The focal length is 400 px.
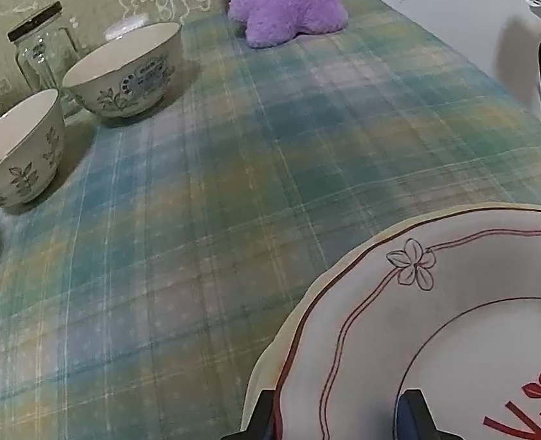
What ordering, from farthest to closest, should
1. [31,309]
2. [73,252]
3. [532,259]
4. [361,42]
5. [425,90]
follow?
[361,42] > [425,90] > [73,252] > [31,309] > [532,259]

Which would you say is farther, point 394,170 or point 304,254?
point 394,170

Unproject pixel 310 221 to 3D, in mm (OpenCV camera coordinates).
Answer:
(23, 1, 230)

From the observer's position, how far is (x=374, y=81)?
330mm

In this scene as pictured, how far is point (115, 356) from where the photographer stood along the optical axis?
0.199 metres

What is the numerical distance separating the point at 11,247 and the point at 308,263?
26.5 centimetres

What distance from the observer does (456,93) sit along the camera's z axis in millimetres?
300

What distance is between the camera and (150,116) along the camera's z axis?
14.61 inches

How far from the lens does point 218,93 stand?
36.9 centimetres

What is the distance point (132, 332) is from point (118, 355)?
0.050 ft

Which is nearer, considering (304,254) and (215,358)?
(215,358)

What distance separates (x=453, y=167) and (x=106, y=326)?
237 mm

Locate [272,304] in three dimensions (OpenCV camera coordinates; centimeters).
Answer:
(0.1, 4.3, 19.8)

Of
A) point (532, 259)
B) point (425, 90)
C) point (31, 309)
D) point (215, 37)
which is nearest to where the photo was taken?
point (532, 259)

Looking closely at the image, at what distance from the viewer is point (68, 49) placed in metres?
0.395

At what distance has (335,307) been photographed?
12.7 cm

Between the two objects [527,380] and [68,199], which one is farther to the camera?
[68,199]

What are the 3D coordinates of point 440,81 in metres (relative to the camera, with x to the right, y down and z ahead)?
(0.143, -0.129, 0.316)

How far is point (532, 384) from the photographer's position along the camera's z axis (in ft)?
0.356

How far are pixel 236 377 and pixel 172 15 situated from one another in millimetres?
526

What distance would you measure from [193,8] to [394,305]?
542 millimetres

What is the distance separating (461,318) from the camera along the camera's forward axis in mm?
135

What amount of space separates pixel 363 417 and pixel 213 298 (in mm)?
121
